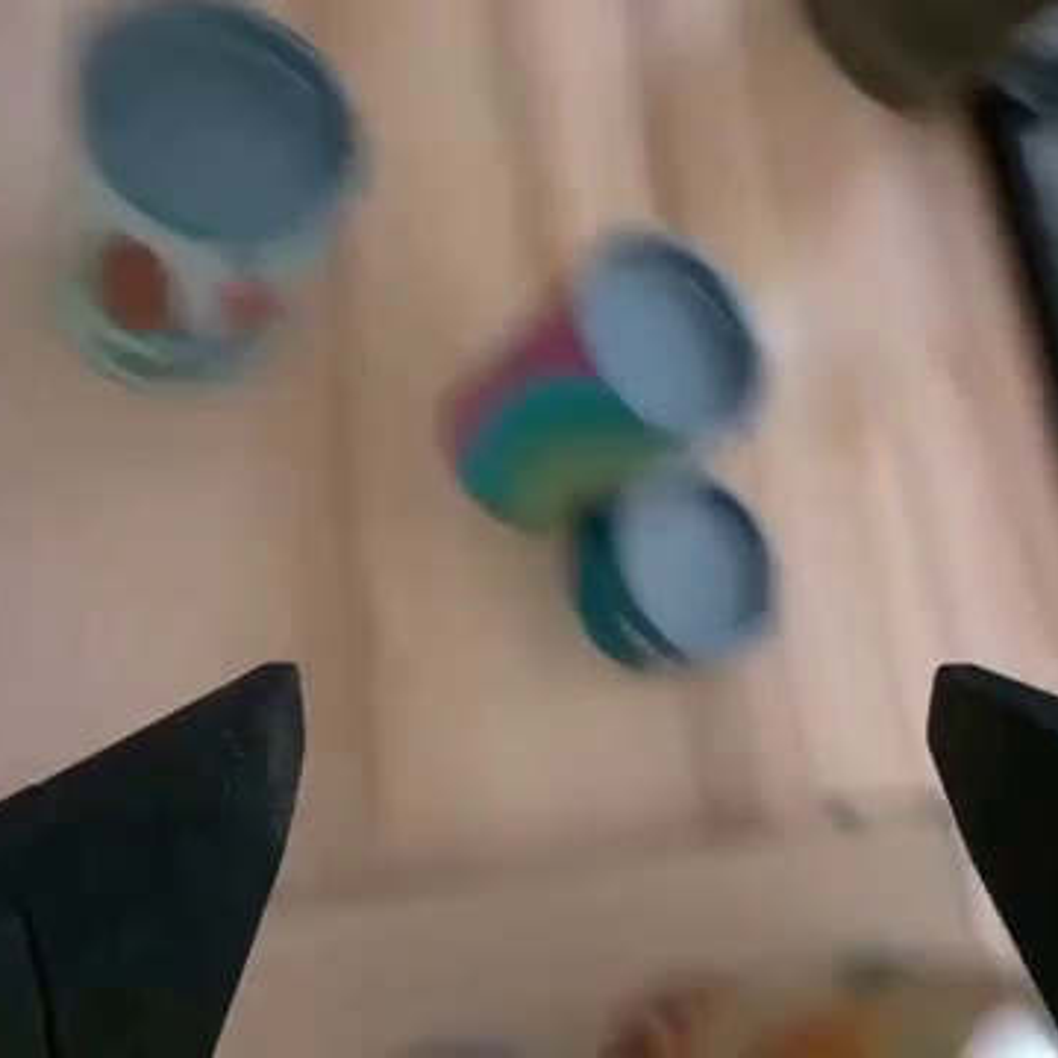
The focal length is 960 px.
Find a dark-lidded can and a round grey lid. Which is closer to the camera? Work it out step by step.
Dark-lidded can: pixel (677, 577), depth ≈ 31.0 cm
Round grey lid: pixel (213, 104), depth ≈ 21.8 cm
Compare the depths: 21.8 < 31.0
Closer to the camera: round grey lid
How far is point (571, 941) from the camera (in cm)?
23.7
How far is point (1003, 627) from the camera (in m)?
0.433
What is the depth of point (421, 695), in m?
0.284
